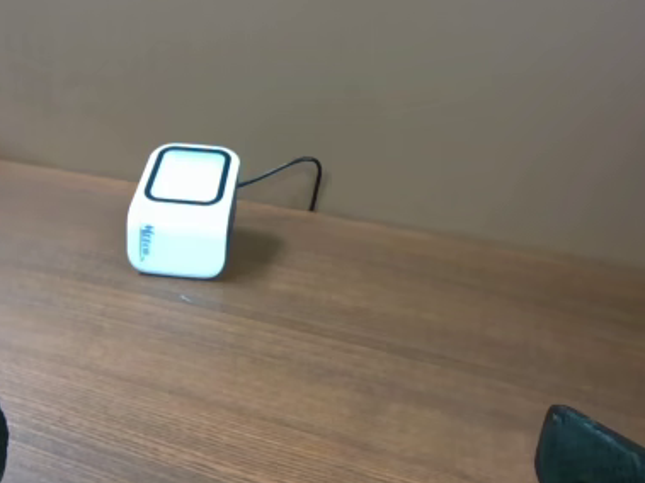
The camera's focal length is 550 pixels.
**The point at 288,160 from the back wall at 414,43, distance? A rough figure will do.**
Around 18 cm.

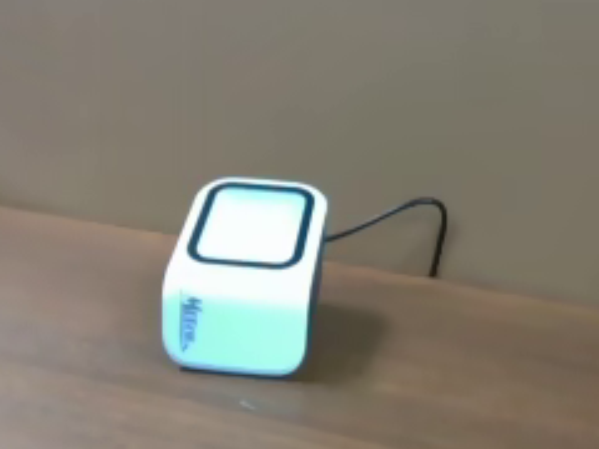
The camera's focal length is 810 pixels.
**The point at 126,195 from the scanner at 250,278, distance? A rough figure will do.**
Around 27 cm.

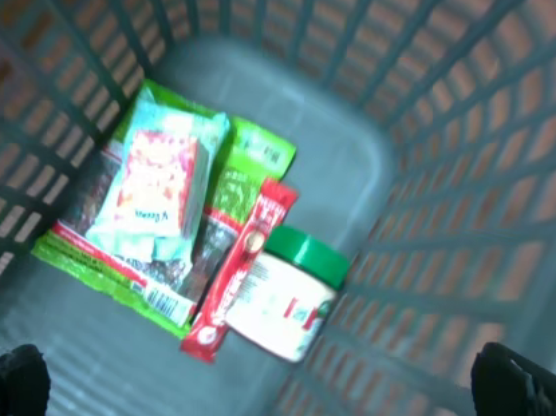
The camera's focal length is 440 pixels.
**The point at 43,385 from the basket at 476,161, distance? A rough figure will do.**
Around 24 cm.

